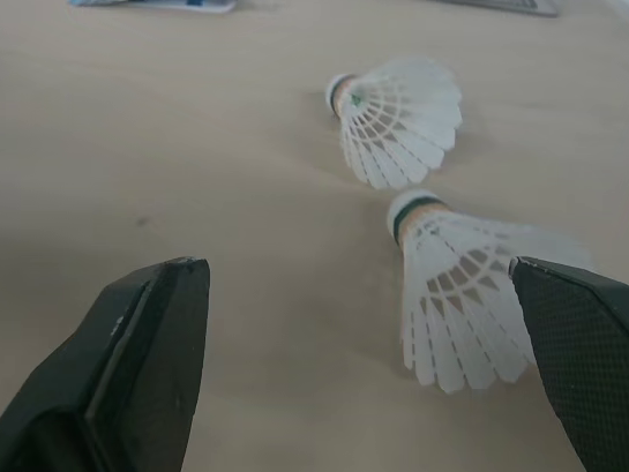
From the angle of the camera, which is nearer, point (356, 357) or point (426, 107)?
point (356, 357)

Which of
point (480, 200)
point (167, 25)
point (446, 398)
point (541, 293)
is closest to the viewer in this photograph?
point (541, 293)

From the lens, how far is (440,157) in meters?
0.20

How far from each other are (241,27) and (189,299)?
0.26m

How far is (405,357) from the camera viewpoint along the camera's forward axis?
132 mm

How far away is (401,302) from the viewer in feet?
0.48

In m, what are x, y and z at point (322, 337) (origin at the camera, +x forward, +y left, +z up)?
(0.132, -0.002, -0.030)

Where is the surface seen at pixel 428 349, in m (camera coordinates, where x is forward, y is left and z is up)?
(0.134, -0.034, -0.033)

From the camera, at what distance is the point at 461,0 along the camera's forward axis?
0.36m

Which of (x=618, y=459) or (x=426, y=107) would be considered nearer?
(x=618, y=459)

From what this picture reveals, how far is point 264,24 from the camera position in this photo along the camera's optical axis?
0.30 m

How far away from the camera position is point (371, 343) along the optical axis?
13.4cm

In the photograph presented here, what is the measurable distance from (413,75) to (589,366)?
0.16 metres

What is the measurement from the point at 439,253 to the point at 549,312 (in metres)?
0.06

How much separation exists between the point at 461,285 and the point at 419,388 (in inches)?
1.46

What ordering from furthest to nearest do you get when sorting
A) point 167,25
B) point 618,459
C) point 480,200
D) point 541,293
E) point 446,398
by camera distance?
point 167,25 > point 480,200 > point 446,398 > point 541,293 > point 618,459

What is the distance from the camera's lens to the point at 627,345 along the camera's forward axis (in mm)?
65

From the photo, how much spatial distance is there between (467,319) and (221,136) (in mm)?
130

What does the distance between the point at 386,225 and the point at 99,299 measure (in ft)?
0.40

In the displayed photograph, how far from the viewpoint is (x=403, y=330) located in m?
0.14

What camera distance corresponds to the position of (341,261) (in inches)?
6.20

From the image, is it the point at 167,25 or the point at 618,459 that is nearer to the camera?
the point at 618,459

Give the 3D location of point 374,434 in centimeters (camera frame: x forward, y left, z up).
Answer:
(11.1, -1.5, -4.9)
